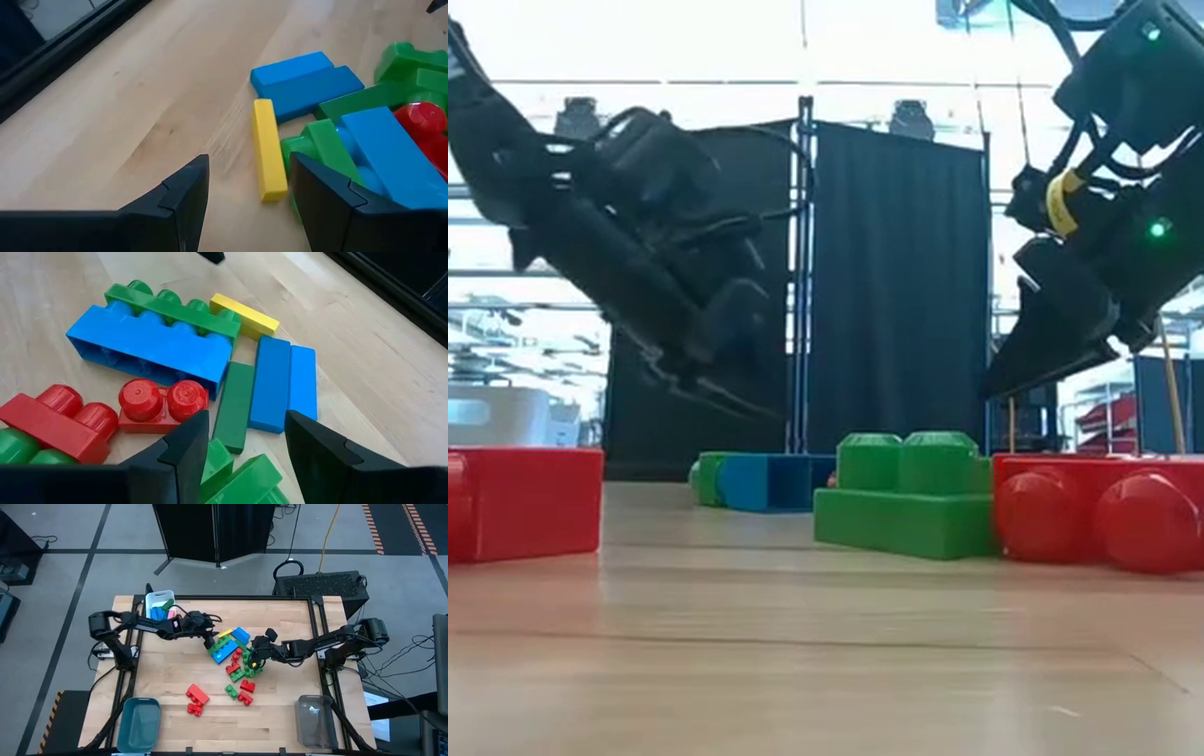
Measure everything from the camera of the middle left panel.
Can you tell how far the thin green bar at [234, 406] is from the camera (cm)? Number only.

17.9

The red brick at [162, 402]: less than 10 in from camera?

yep

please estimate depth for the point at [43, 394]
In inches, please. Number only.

6.0

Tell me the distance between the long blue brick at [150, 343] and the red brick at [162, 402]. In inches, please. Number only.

2.0

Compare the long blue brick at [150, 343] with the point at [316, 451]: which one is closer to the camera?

point at [316, 451]

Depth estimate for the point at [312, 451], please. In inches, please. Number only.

3.1

